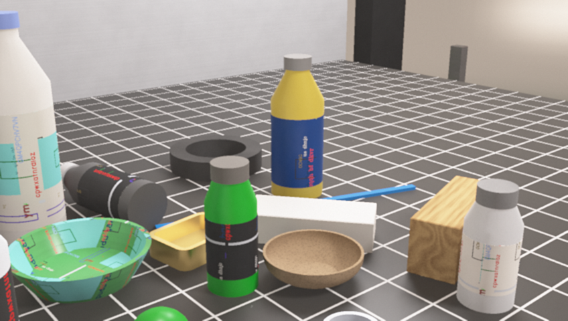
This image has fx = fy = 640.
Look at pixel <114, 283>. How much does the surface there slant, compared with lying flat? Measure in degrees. 58
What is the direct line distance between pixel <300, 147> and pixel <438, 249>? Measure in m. 0.208
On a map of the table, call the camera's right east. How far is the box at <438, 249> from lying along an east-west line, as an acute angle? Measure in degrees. 58
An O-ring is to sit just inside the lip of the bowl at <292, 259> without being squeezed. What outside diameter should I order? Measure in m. 0.080
